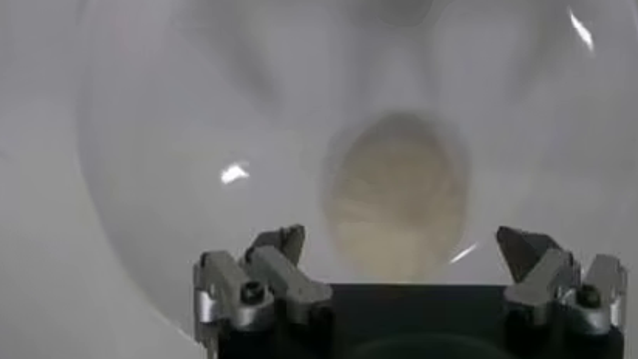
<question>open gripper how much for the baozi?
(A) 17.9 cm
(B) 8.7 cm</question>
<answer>(B) 8.7 cm</answer>
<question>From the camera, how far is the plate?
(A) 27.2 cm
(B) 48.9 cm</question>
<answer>(A) 27.2 cm</answer>
